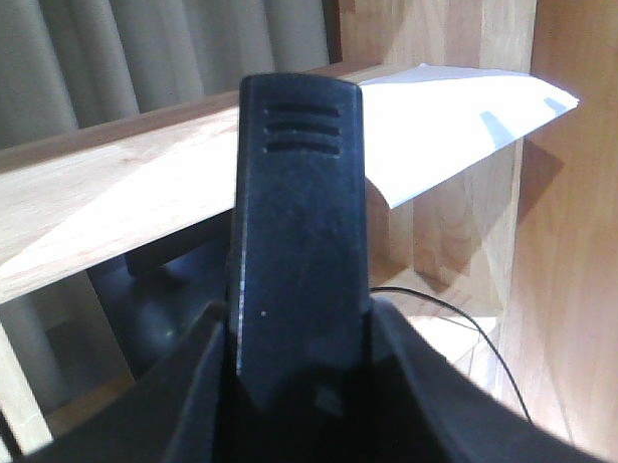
Can you tell how much farther the camera is from the spot at pixel column 564, row 176 than from the spot at pixel column 42, row 77? Roughly is fine.

140 mm

How far away does the spot at pixel column 370, row 63 sit from the point where this was shot? Roughly is fine.

730 mm

distance camera the stapler at pixel column 301, row 191
Roughly is fine.

111 mm

